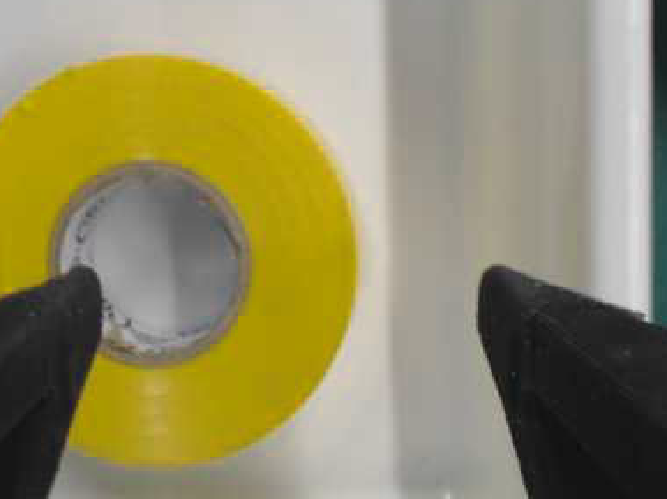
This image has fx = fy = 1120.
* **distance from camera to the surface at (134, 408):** 20.5 cm.
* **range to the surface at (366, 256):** 21.9 cm.
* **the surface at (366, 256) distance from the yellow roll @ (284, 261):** 2.3 cm.
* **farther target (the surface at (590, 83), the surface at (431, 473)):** The surface at (431, 473).
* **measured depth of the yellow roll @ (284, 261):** 20.1 cm.
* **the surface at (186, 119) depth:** 19.9 cm.
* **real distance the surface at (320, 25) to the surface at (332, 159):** 2.8 cm.
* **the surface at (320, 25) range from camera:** 21.5 cm.
